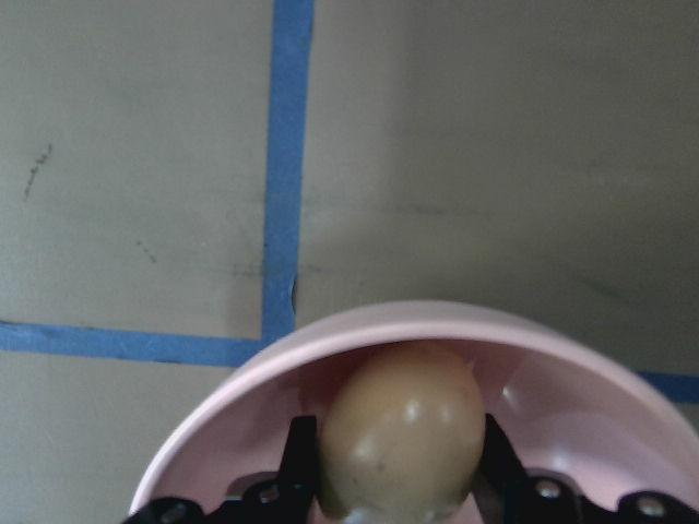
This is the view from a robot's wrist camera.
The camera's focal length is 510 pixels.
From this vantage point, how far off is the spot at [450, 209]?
approx. 14 cm

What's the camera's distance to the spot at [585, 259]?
approx. 15 cm

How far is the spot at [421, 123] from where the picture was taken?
approx. 14 cm

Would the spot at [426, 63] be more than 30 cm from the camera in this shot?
no

